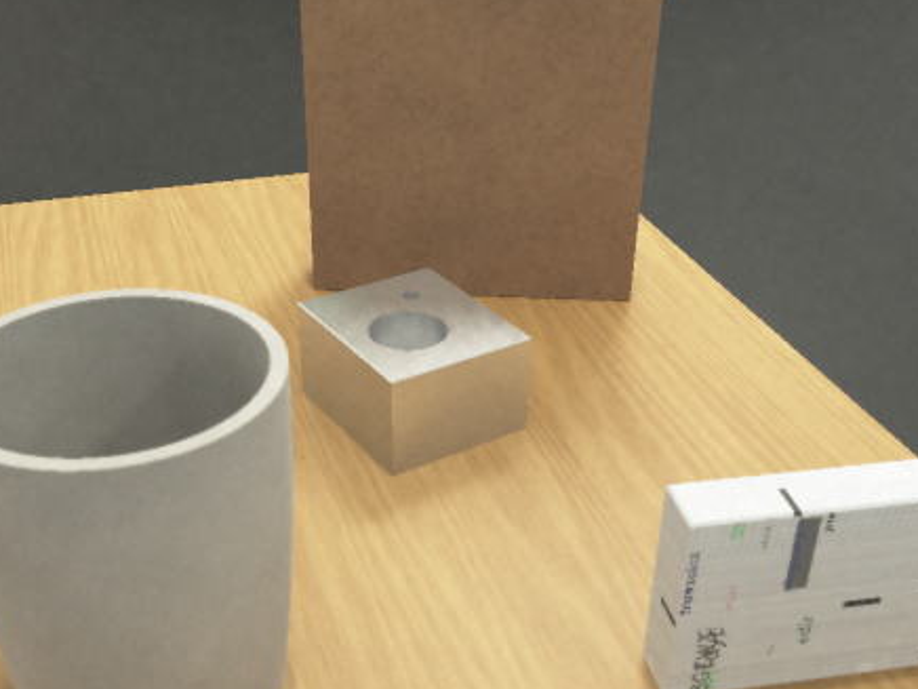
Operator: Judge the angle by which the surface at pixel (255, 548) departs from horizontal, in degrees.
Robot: 87
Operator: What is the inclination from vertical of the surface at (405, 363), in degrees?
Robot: 89
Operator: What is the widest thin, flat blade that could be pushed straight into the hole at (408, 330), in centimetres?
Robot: 2.6
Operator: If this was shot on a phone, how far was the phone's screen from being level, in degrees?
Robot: 61
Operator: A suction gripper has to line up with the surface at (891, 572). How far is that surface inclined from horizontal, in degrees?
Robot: 90
